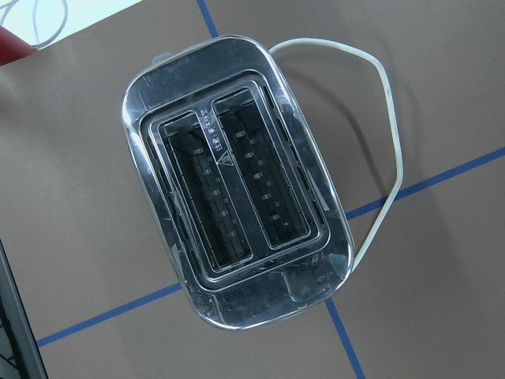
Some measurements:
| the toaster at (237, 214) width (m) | 0.154 |
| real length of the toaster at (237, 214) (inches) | 9.8 |
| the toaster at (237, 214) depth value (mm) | 313 |
